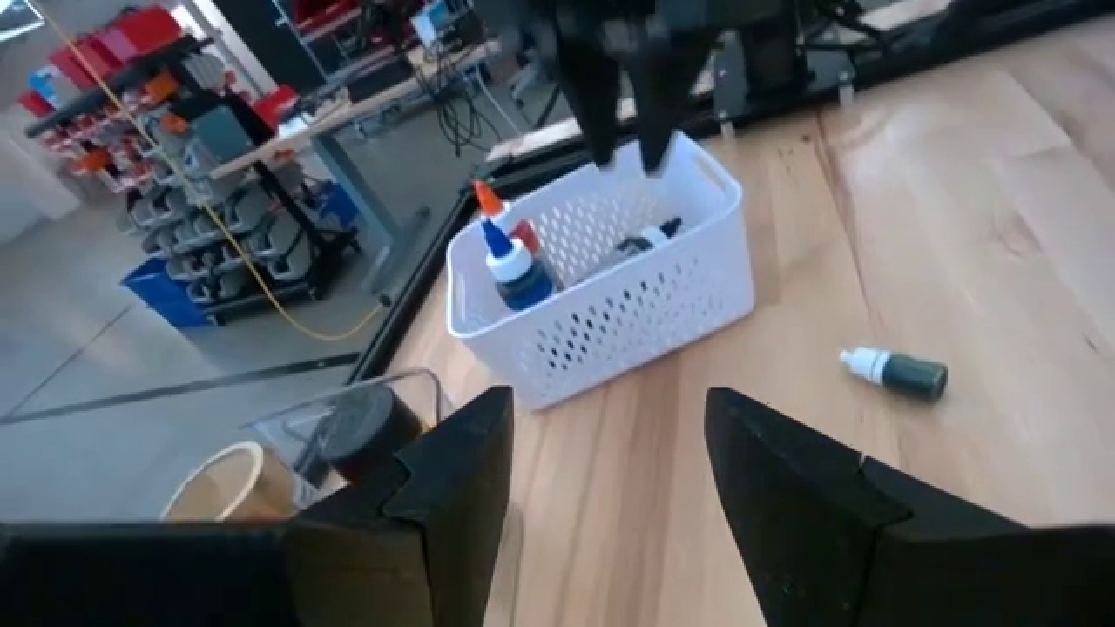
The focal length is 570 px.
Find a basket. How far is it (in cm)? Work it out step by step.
Pixel: (633, 310)
Edges: (464, 341), (743, 201)
Size in pixels = √((743 - 464)² + (341 - 201)²) = 312 px
Real size ≈ 17.7 cm
Distance from the camera = focal length · real size / size in pixels = 570 · 17.7 / 312 = 32.3 cm
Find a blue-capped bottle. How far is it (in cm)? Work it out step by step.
Pixel: (525, 284)
Edges: (491, 273), (529, 251)
Size in pixels = √((529 - 491)² + (273 - 251)²) = 44 px
Real size ≈ 2.8 cm
Distance from the camera = focal length · real size / size in pixels = 570 · 2.8 / 44 = 36.3 cm
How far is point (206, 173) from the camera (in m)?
2.415
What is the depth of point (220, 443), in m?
2.230
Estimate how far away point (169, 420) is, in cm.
256.9
